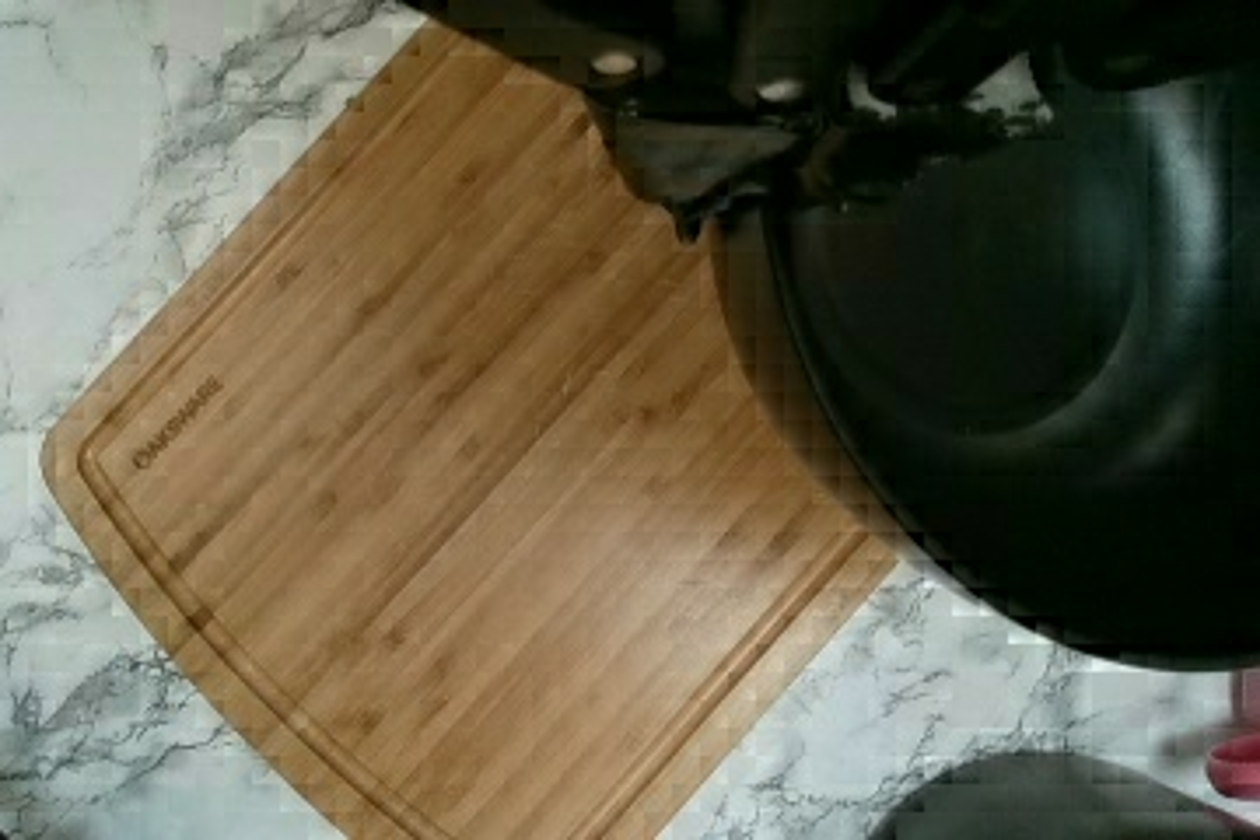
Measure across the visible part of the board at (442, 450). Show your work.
Actual span: about 29.4 cm
Edges: (222, 250), (744, 726)
Span in the image = sqrt((744 - 222)^2 + (726 - 250)^2) = 706 px
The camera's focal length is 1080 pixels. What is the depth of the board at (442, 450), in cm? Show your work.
Depth = focal length * actual span / span in the image = 1080 * 29.4 / 706 = 45.0 cm
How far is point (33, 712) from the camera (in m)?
0.47
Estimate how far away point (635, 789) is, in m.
0.42
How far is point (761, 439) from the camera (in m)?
0.43
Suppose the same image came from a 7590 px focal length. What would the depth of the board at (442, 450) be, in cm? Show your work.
Depth = focal length * actual span / span in the image = 7590 * 29.4 / 706 = 316.1 cm
